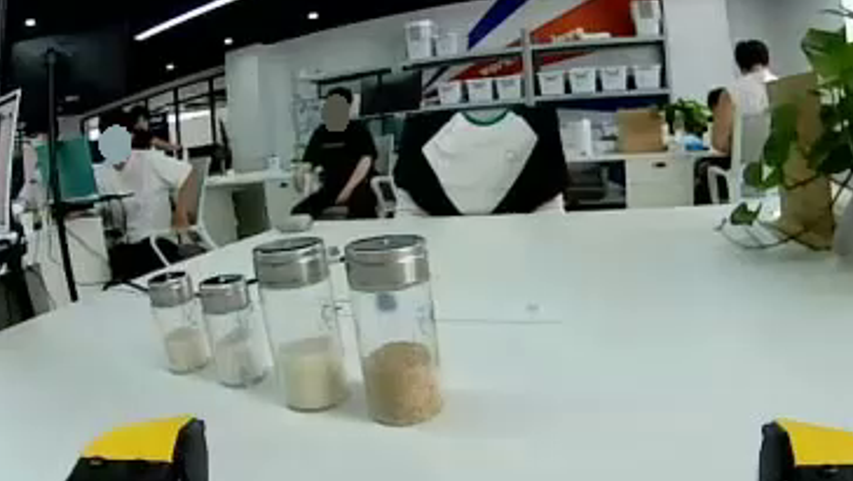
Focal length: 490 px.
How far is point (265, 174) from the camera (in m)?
3.542
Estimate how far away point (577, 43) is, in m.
4.951
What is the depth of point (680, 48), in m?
4.624
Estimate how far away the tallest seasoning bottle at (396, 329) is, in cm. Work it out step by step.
Physical span ≈ 5.0 cm
Edges: (357, 335), (434, 324)
Apparent span = √((434 - 357)² + (335 - 324)²) = 78 px
Distance from the camera = focal length · physical span / apparent span = 490 · 5.0 / 78 = 31.4 cm
